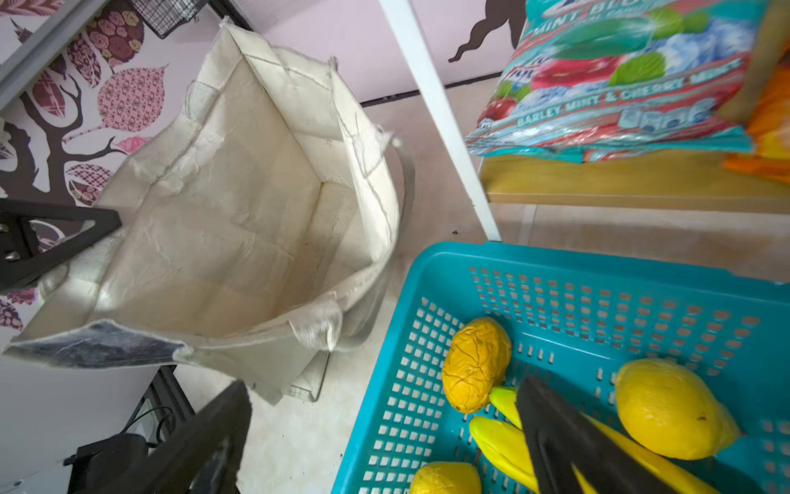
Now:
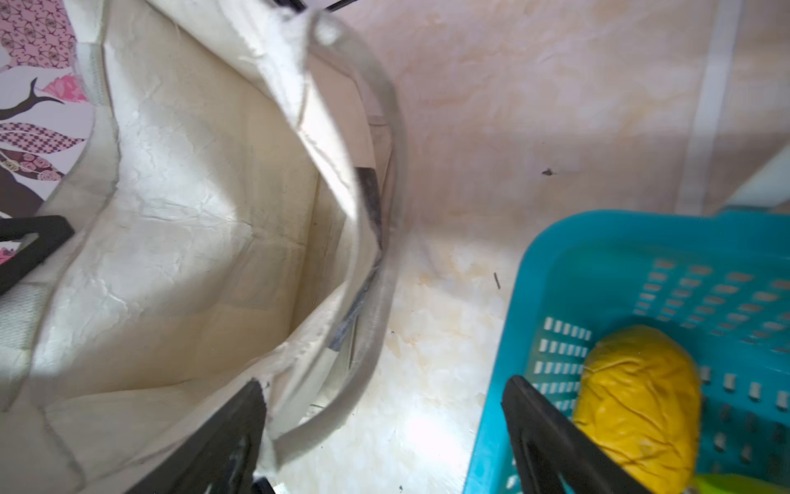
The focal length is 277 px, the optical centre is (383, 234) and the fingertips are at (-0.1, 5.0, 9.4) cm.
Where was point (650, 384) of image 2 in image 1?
[475, 338]
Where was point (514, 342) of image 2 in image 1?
[402, 308]
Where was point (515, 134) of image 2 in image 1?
[440, 208]
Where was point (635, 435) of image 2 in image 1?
[465, 365]
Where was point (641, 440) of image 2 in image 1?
[467, 367]
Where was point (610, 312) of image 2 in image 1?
[471, 310]
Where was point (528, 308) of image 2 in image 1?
[411, 289]
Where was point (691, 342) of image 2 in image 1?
[510, 328]
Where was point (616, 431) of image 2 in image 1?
[457, 365]
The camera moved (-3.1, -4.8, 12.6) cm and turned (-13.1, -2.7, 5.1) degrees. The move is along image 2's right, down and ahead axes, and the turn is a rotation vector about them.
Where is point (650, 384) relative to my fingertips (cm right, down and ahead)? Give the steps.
Same point in image 1: (475, 338)
Lens distortion: small
With the camera's turn undone = (475, 338) rotated by (13.1, 2.7, -5.1) degrees = (490, 263)
Disparity in x = 490 - 650 = -160 px
Pixels from centre = 490 - 383 = 107 px
Depth = (focal length * move right - pixels from centre * move ahead) / disparity = (277 * (-3.1) - 107 * 12.6) / (-160) = (-858.7 - 1348.2) / (-160) = -2206.9 / (-160) = 13.8 cm
Right of the camera ≈ 13.3 cm
Down from the camera ≈ 7.0 cm
From the fingertips = (right, down, depth) - fingertips = (13.3, 7.0, 13.8) - (-0.1, 5.0, 9.4) = (13.4, 2.0, 4.4) cm
Is that point where the fingertips would close? no
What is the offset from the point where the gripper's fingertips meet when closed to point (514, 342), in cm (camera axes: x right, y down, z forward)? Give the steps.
Same point in image 1: (402, 308)
Lens distortion: small
With the camera's turn undone = (402, 308) rotated by (13.1, 2.7, -5.1) degrees = (418, 241)
Disparity in y = 241 - 342 = -101 px
Pixels from centre = 241 - 234 = 7 px
Depth = (focal length * move down - pixels from centre * move ahead) / disparity = (277 * (-4.8) - 7 * 12.6) / (-101) = (-1329.6 - 88.2) / (-101) = -1417.8 / (-101) = 14.0 cm
Right of the camera ≈ 6.7 cm
Down from the camera ≈ 5.1 cm
From the fingertips = (right, down, depth) - fingertips = (6.7, 5.1, 14.0) - (-0.1, 5.0, 9.4) = (6.8, 0.1, 4.6) cm
Is that point where the fingertips would close? no
